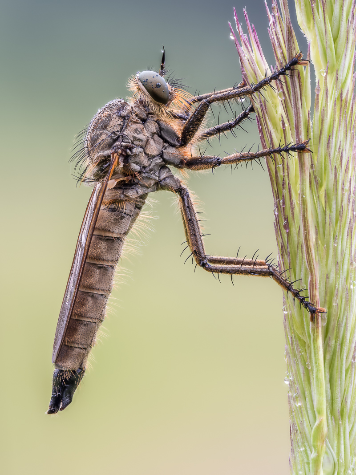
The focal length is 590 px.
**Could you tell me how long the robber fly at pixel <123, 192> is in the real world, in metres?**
0.021 m or so.

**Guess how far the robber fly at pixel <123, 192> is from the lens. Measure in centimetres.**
That's 2.9 cm.

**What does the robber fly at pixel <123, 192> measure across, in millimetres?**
Approximately 14 mm.

